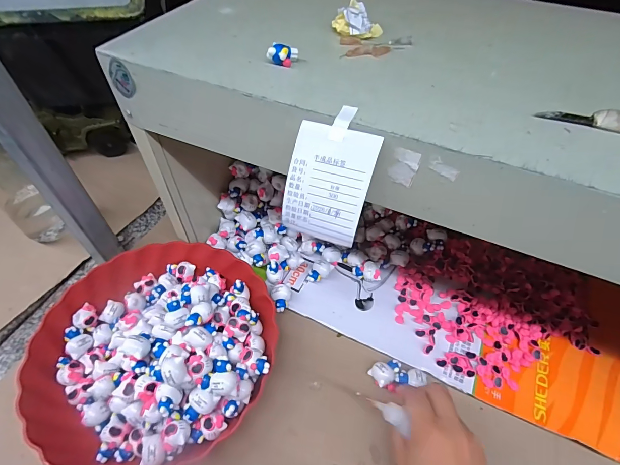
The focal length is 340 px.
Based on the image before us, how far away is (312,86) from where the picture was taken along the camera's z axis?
0.769 feet

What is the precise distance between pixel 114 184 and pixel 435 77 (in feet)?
1.68

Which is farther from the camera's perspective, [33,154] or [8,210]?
[8,210]

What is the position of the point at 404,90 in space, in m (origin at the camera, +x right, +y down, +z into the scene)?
(0.063, -0.096, 0.231)

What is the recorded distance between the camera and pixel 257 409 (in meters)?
0.35

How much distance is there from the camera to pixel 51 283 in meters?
0.45

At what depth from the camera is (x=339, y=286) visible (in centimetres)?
44.2

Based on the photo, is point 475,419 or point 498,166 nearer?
point 498,166

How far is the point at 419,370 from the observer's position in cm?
37.4

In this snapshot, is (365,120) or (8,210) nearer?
(365,120)

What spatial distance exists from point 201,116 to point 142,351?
0.23 m

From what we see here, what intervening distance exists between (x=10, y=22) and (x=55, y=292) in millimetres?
337

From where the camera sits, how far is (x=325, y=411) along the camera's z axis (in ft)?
1.18

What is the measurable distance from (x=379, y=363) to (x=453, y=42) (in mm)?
317

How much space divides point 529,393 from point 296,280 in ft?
0.93

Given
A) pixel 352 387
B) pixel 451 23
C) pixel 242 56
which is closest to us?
pixel 242 56

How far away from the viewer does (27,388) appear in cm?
32.8

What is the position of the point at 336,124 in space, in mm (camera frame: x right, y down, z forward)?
(16, -66, 209)

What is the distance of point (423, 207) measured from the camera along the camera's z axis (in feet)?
0.76

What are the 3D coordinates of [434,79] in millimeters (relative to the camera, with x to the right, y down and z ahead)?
(88, -107, 241)

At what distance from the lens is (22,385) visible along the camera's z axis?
1.072 ft

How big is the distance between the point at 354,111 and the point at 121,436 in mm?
357

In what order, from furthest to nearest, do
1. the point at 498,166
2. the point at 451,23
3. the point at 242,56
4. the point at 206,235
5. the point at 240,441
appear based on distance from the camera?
1. the point at 206,235
2. the point at 240,441
3. the point at 451,23
4. the point at 242,56
5. the point at 498,166
